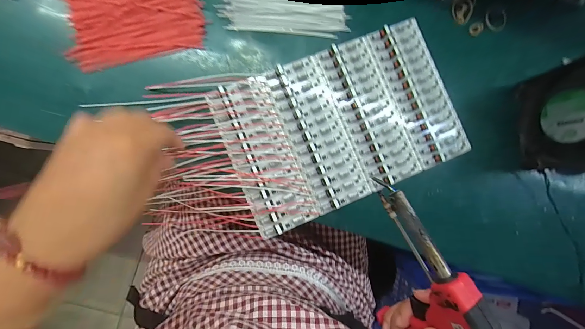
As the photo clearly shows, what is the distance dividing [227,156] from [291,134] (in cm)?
8.4

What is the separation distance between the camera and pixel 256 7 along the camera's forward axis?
0.319 meters

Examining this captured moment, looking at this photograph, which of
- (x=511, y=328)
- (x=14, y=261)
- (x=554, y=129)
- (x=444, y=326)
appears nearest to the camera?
(x=14, y=261)

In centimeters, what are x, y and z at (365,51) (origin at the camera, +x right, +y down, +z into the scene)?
(9.7, -15.0, 33.5)

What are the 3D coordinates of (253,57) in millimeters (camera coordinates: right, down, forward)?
(-50, -137, 324)

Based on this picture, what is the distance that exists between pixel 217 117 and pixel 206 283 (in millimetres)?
220

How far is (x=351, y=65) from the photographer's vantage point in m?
0.332

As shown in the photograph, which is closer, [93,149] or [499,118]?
[93,149]

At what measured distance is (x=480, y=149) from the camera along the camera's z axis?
0.380m

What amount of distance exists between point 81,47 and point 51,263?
0.871 feet

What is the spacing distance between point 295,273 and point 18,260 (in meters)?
0.290

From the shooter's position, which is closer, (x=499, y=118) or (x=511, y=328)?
(x=499, y=118)

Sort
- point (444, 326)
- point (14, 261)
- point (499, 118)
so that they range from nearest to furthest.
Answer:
1. point (14, 261)
2. point (444, 326)
3. point (499, 118)

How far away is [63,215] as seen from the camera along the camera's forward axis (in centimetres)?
16.3

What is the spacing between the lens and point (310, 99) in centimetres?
32.2

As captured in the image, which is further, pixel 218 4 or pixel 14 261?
pixel 218 4

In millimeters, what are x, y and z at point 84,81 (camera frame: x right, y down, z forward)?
(-249, -100, 303)

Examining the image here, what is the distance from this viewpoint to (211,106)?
1.021 ft

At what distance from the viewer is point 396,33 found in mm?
337

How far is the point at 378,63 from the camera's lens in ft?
1.097

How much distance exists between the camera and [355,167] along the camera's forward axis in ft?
1.066

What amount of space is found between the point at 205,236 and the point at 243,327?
169mm

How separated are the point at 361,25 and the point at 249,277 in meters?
0.371
